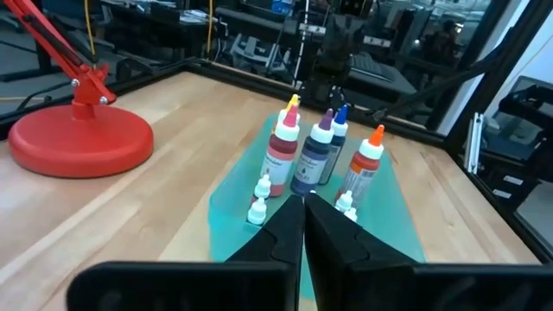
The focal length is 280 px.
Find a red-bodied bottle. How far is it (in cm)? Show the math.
Location: (364, 164)
Edge pixels: (351, 159), (376, 170)
Span in pixels = √((376 − 351)² + (170 − 159)²) = 27 px
True span ≈ 3.3 cm
Distance from the camera = focal length × true span / span in pixels = 280 × 3.3 / 27 = 34.2 cm
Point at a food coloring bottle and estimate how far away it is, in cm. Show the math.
Location: (315, 149)
Edge pixels: (302, 147), (328, 156)
Span in pixels = √((328 − 302)² + (156 − 147)²) = 28 px
True span ≈ 3.4 cm
Distance from the camera = focal length × true span / span in pixels = 280 × 3.4 / 28 = 34.0 cm
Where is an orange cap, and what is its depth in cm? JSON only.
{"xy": [375, 138], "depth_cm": 34.2}
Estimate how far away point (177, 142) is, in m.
0.422
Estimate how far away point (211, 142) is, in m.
0.448
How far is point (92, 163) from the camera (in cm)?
30.3
